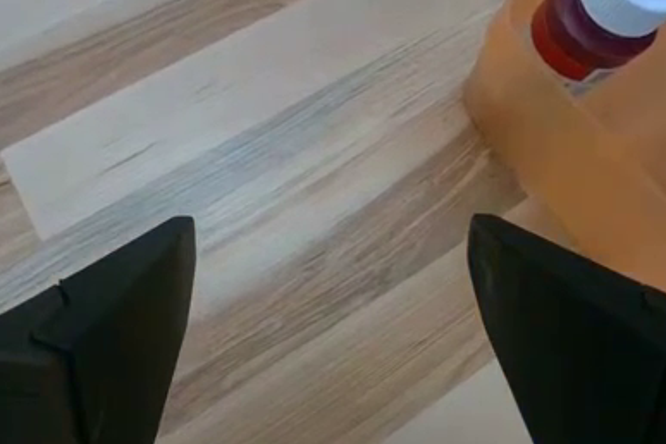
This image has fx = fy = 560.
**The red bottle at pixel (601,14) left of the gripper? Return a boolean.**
false

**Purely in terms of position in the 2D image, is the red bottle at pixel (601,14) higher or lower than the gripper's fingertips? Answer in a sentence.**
The red bottle at pixel (601,14) is higher in the 2D image.

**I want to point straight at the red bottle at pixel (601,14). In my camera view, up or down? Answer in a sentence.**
To line up on the red bottle at pixel (601,14), the camera view shows the gripper should go up.

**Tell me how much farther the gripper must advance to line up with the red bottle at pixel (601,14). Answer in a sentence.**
The forward offset of the red bottle at pixel (601,14) from the gripper's fingertips along the gripper's pointing direction is 3.5 inches.

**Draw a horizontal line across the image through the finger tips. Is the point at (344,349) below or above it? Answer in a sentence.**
The point at (344,349) appears below the finger tips in the image.

